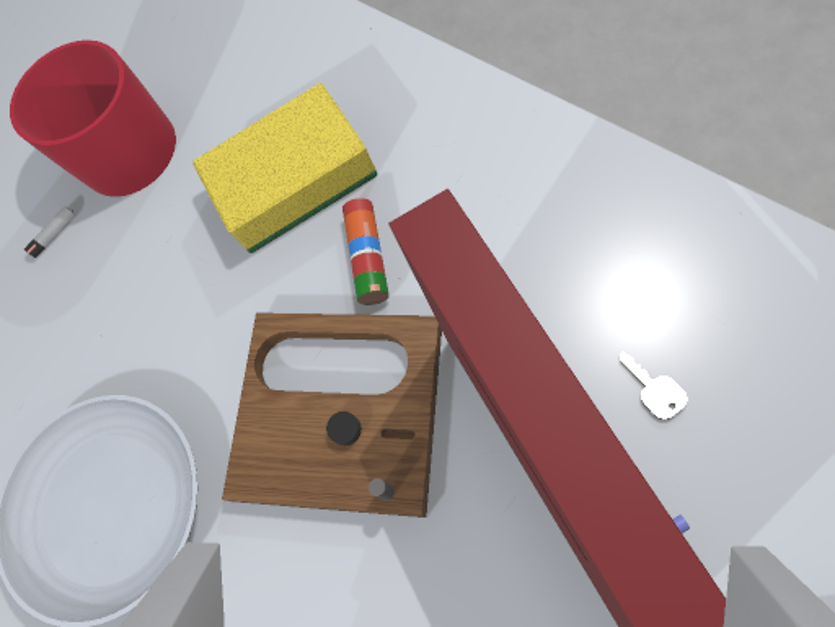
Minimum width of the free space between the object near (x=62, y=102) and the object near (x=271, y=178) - 5 centimetres
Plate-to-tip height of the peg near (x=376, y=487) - 2 centimetres
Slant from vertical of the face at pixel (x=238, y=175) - 90°
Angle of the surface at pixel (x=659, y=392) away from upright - 90°
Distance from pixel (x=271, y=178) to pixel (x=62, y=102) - 19 centimetres
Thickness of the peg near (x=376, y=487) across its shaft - 1 centimetre
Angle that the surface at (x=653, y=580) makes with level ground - 0°
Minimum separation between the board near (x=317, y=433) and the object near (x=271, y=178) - 5 centimetres
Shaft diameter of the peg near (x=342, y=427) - 2 centimetres
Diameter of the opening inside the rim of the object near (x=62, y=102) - 8 centimetres
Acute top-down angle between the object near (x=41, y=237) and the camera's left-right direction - 51°
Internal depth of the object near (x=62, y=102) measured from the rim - 7 centimetres
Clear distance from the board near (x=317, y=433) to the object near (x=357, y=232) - 1 centimetre
